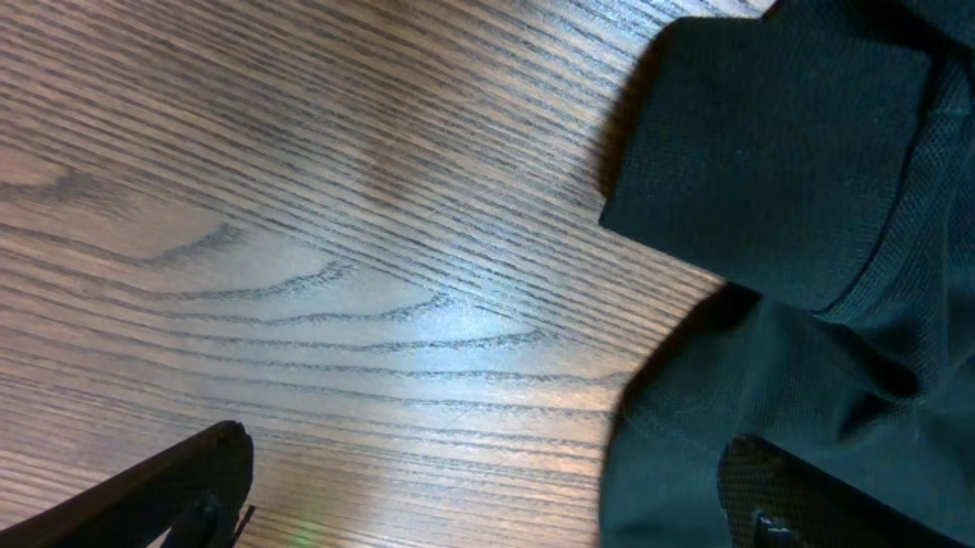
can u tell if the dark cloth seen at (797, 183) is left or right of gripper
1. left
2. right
2

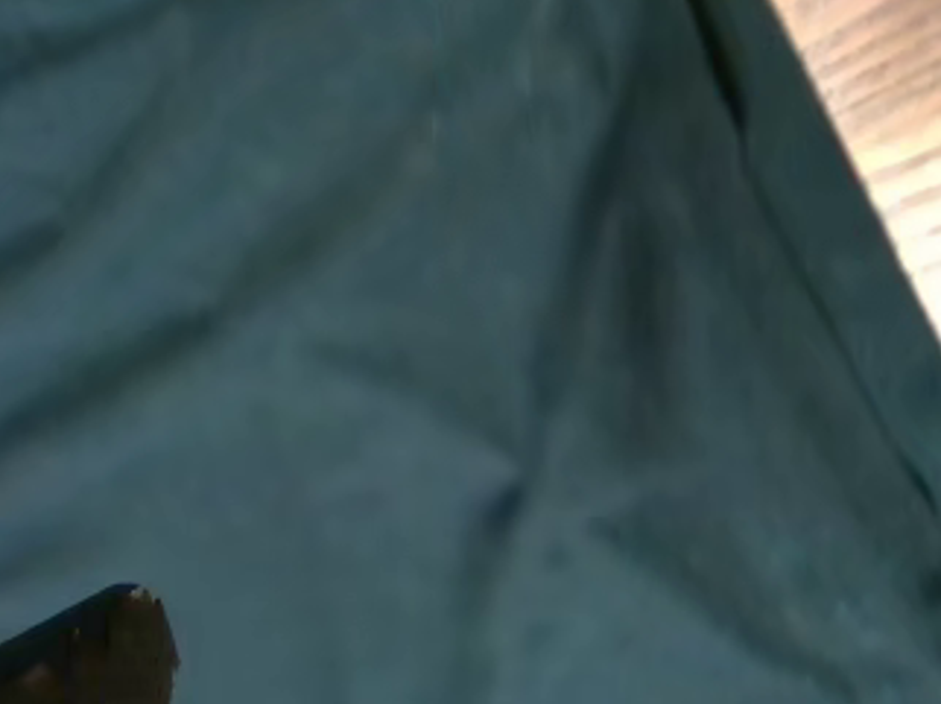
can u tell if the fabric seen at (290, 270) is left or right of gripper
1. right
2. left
2

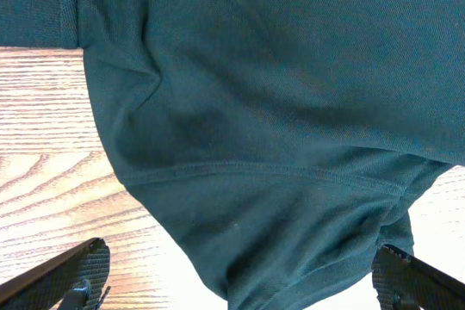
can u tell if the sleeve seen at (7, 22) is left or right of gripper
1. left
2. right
1

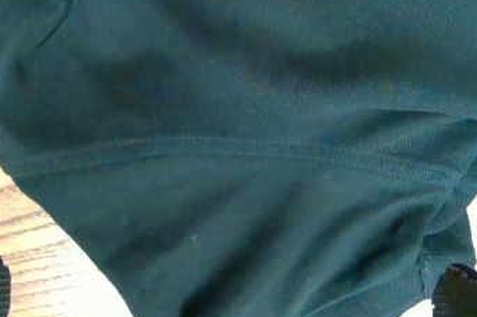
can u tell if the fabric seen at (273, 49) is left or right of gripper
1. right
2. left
1

